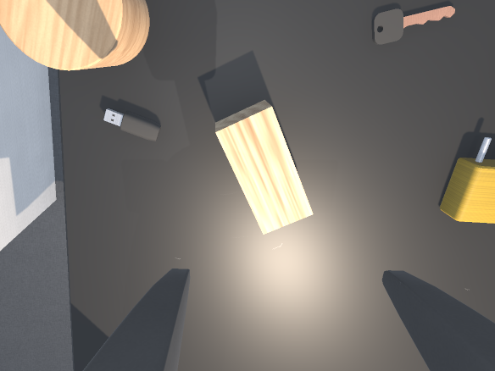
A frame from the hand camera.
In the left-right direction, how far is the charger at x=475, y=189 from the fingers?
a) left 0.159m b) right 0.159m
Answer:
b)
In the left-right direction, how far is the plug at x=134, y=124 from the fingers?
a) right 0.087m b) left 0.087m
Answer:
b)
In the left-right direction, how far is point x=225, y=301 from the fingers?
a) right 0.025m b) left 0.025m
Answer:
b)
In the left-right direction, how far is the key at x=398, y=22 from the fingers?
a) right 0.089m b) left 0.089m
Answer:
a)
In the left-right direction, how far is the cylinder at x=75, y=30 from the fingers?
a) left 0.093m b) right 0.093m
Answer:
a)
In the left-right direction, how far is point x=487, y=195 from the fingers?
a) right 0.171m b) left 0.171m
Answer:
a)
